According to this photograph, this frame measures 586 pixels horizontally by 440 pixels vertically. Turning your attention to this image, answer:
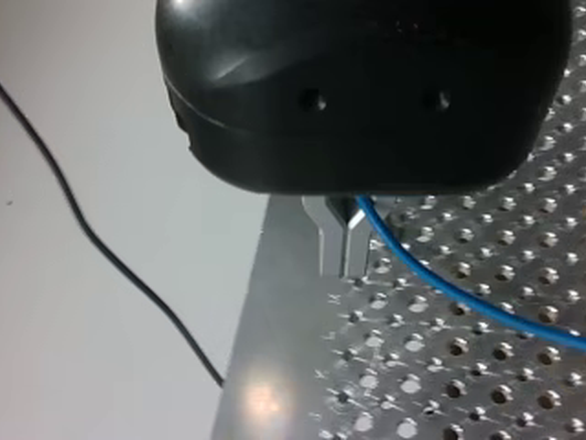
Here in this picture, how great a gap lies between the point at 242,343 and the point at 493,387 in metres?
0.12

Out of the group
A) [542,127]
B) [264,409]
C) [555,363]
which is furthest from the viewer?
[542,127]

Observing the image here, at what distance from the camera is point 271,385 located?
27.6 cm

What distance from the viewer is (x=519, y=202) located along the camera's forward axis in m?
0.29

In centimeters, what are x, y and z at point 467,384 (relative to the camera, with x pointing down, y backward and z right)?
(7.6, -25.4, 8.1)

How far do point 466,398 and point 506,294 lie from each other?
5.5 centimetres

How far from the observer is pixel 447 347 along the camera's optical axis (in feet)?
0.87

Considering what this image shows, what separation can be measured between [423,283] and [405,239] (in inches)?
1.06

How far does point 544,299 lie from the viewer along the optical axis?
0.27 metres

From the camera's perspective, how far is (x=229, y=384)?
0.921 feet

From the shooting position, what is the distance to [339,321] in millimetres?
284

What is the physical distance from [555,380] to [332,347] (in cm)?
10.3

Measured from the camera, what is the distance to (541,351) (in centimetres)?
25.4

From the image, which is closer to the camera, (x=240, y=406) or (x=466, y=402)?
(x=466, y=402)

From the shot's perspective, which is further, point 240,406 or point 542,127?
point 542,127

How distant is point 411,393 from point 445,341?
1.18 inches

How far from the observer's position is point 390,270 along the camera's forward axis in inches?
11.42

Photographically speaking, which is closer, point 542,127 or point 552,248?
point 552,248

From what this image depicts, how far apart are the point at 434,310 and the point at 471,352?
0.03 meters

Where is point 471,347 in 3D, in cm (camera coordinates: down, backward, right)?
(6.1, -26.2, 8.5)

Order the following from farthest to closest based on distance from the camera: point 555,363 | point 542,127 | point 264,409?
point 542,127 → point 264,409 → point 555,363

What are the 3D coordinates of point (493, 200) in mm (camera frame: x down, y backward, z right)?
(-10, -297, 107)

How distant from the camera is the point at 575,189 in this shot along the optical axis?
11.37 inches
